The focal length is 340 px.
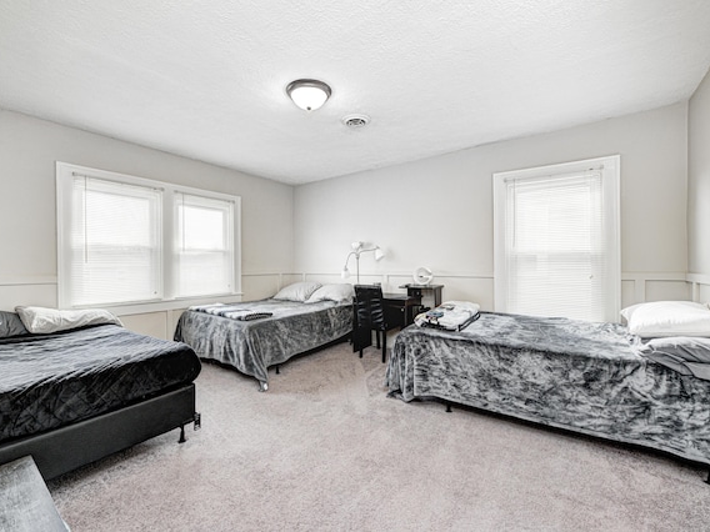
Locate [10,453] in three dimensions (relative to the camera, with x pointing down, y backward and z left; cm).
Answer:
(88, -150, 161)

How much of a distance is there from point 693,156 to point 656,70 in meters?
0.91

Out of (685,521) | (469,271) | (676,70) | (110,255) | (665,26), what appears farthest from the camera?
(469,271)

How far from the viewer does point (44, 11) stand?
174 centimetres

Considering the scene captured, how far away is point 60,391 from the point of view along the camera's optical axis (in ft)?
5.49

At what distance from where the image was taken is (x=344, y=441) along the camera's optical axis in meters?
2.22

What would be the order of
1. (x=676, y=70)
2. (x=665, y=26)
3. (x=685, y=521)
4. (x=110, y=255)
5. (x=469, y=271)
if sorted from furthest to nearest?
1. (x=469, y=271)
2. (x=110, y=255)
3. (x=676, y=70)
4. (x=665, y=26)
5. (x=685, y=521)

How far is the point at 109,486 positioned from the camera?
1727 millimetres

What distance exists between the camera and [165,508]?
1.58 m

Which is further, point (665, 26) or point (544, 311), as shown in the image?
point (544, 311)

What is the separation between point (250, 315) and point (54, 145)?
2.46m

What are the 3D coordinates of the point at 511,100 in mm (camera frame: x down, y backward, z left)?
(-1390, -2871, -1310)

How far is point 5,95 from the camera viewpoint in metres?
2.56

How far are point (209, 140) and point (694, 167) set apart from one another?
4.48 meters

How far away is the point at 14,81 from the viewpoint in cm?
237

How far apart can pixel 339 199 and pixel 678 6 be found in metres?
3.90

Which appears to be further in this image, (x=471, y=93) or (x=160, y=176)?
(x=160, y=176)

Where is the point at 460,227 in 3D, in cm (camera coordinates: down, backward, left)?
(-47, -416, -129)

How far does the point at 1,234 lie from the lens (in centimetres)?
278

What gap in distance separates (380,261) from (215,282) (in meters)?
2.31

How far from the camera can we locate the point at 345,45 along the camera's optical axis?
2.07 meters

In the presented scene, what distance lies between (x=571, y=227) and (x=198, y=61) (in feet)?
12.0
